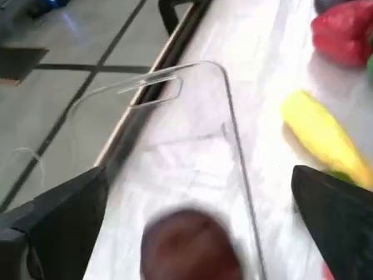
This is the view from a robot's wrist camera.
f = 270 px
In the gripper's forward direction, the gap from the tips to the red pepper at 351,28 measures two hundred twenty-two millimetres.
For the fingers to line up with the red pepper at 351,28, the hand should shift one hundred eighty-four millimetres to the right.
